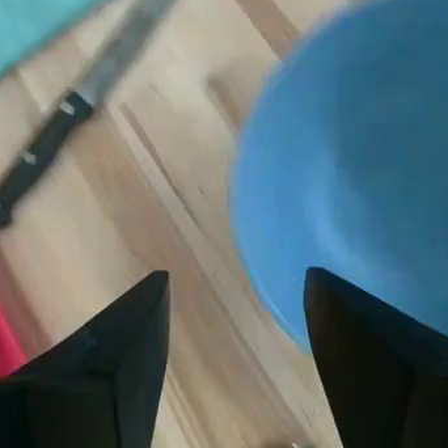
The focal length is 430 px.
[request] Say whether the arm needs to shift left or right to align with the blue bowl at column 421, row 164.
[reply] Right, that's it.
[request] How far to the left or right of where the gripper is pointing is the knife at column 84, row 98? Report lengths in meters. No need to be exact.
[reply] 0.08 meters to the left to line up with the knife at column 84, row 98.
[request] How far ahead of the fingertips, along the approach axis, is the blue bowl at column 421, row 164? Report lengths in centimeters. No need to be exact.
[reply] Looks like 10 centimeters.
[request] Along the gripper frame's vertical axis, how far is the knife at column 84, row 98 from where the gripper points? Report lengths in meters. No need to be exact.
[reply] The TCP, moving up or down in the tool frame to center on the knife at column 84, row 98, needs to go 0.03 meters up.
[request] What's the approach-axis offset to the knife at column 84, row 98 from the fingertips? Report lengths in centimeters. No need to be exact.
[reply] Close to 17 centimeters.
